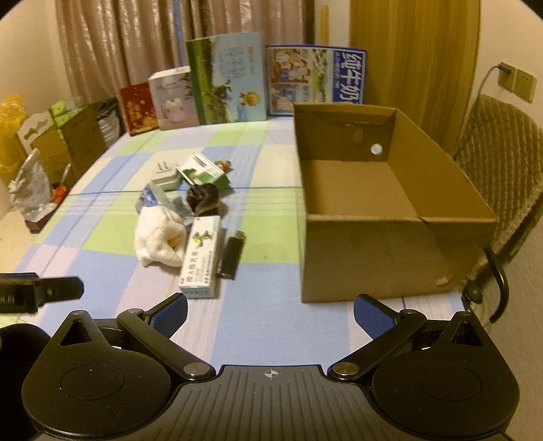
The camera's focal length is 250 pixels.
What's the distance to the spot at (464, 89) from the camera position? 60.5 centimeters.
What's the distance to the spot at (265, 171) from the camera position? 48.8 centimeters.
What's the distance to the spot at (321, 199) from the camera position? 41.6 centimeters.
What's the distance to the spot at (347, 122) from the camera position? 44.0 centimeters.
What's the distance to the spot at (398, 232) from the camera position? 19.8 centimeters.
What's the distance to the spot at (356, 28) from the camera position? 53.7 centimeters.
